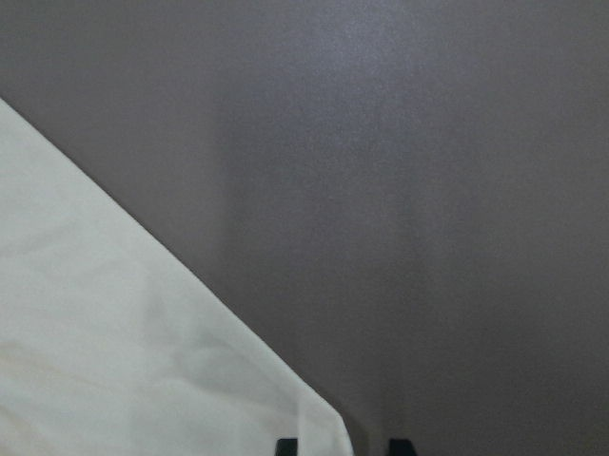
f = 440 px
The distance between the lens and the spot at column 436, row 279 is 17.0cm.
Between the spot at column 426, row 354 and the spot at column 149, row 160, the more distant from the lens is the spot at column 149, row 160.
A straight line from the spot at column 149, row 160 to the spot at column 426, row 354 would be 13.8cm long.
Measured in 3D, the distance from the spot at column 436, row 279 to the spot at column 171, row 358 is 10.6cm.
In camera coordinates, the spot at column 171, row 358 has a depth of 16.8cm.
